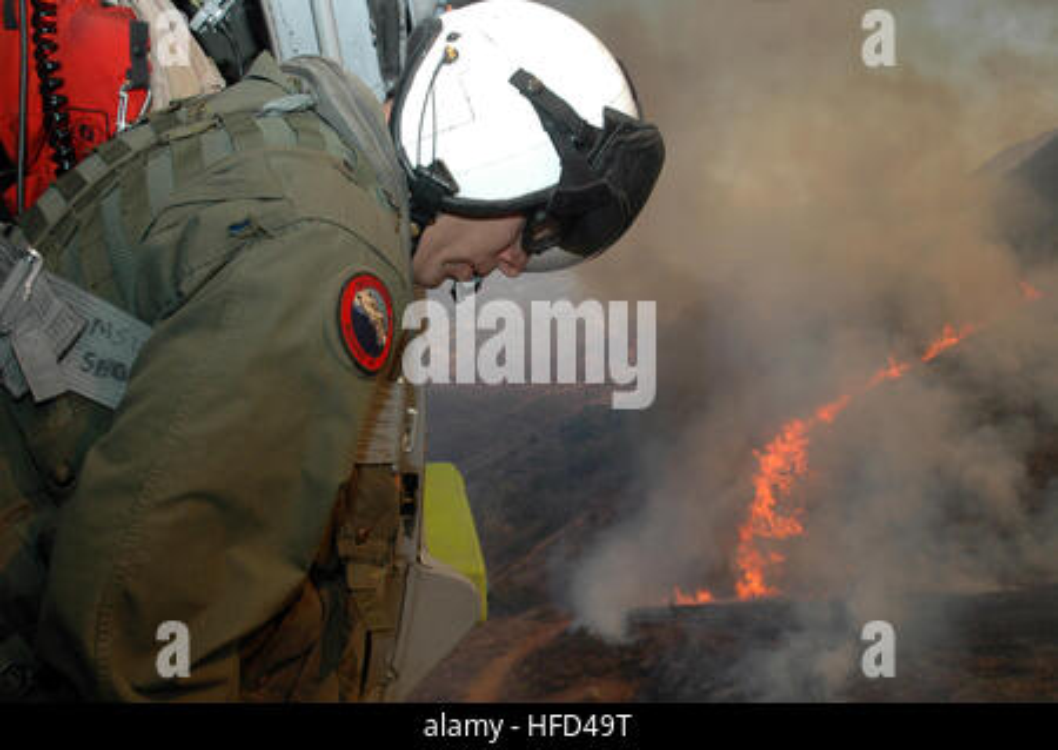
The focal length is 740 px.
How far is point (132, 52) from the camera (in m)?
1.08
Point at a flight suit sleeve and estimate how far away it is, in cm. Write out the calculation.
Location: (217, 471)
Endpoints: (99, 697), (339, 231)
Size in pixels = √((339 − 99)² + (697 − 231)²) = 524 px
Actual size ≈ 44.0 cm
Depth = focal length × actual size / size in pixels = 740 × 44.0 / 524 = 62.1 cm
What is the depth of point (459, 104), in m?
0.89
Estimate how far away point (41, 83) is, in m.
1.03
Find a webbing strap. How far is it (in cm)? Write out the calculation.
Location: (85, 182)
Endpoints: (27, 233), (149, 125)
Size in pixels = √((149 − 27)² + (233 − 125)²) = 163 px
Actual size ≈ 17.5 cm
Depth = focal length × actual size / size in pixels = 740 × 17.5 / 163 = 79.4 cm
